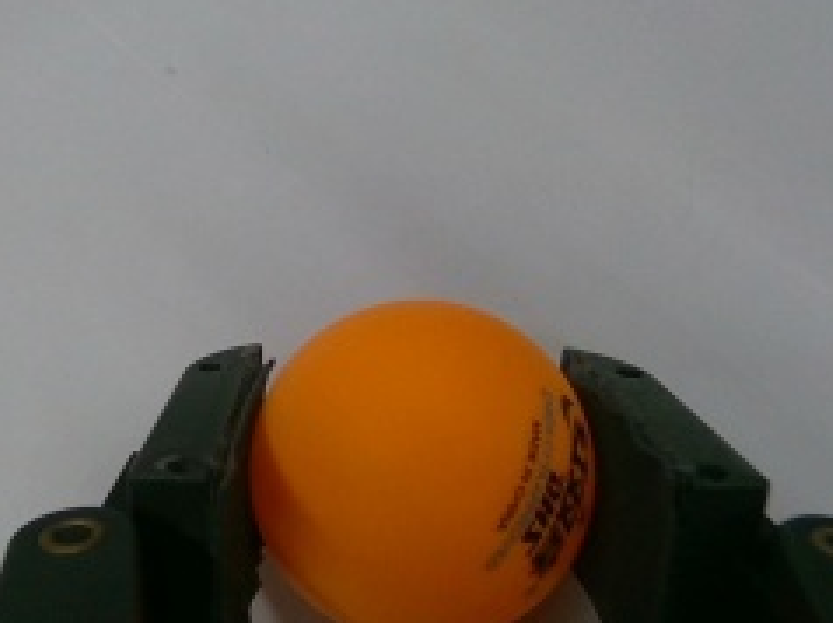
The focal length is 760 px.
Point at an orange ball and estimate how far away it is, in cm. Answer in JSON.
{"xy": [421, 467], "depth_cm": 6.3}
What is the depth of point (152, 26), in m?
0.160
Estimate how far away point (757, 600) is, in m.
0.066
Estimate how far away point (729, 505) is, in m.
0.065
